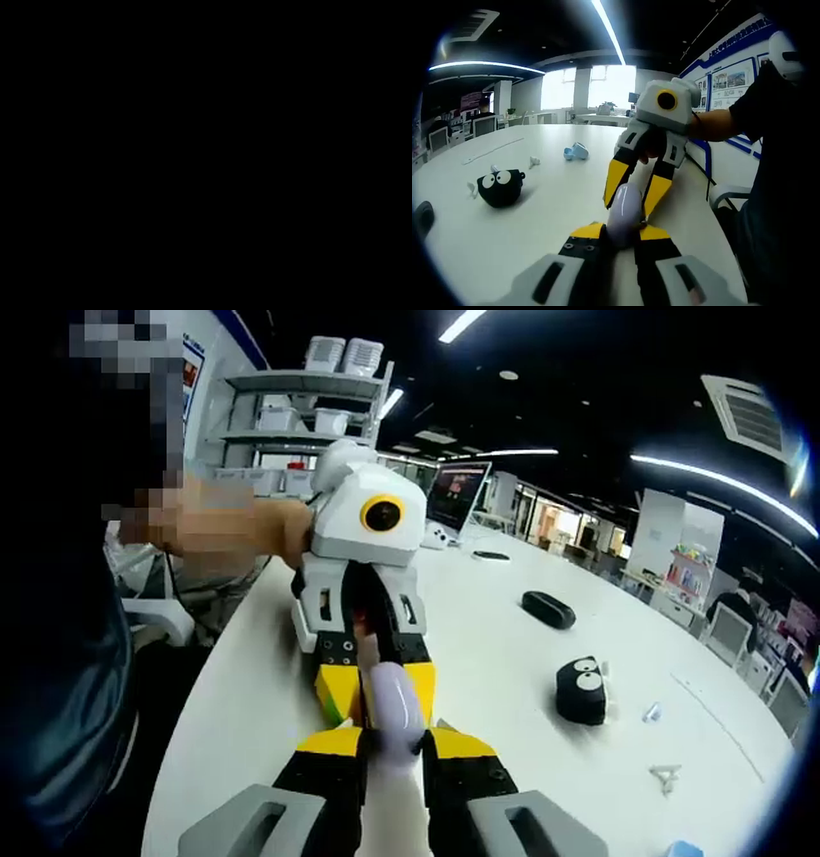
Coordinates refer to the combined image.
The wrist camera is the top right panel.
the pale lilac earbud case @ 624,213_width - 2.4 centimetres
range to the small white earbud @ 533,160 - 23.2 centimetres
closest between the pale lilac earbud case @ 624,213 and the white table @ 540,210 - The pale lilac earbud case
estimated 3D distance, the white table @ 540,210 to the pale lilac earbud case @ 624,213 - 10.6 centimetres
